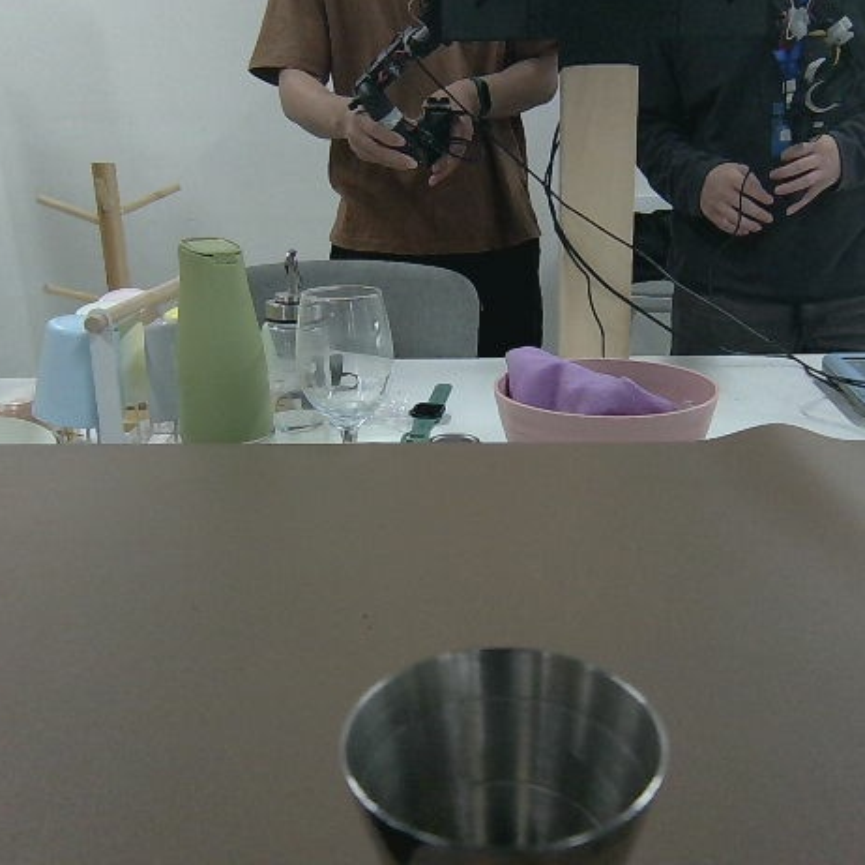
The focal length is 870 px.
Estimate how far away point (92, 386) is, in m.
0.728
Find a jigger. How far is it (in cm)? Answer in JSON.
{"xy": [489, 757], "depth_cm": 19.4}
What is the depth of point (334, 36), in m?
1.504
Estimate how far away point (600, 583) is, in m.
0.410
